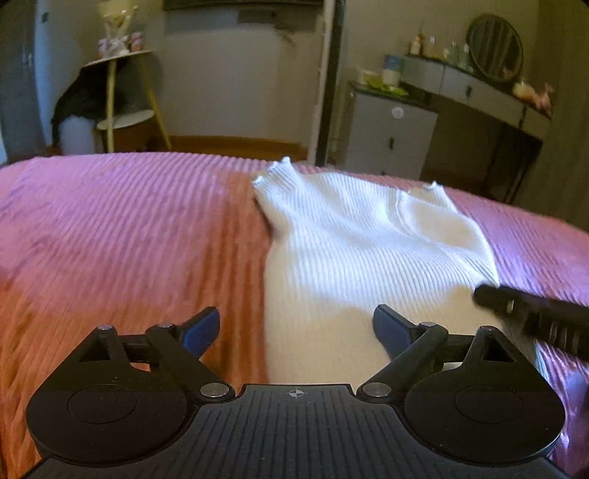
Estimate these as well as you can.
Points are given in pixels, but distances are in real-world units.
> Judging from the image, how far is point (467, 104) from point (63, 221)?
Around 144.6 cm.
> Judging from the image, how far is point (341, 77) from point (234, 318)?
Around 145.9 cm.
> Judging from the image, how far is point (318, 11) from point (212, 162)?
Around 138.0 cm.
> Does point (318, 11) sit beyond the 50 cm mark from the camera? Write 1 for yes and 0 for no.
1
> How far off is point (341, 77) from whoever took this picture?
Around 125.7 cm.
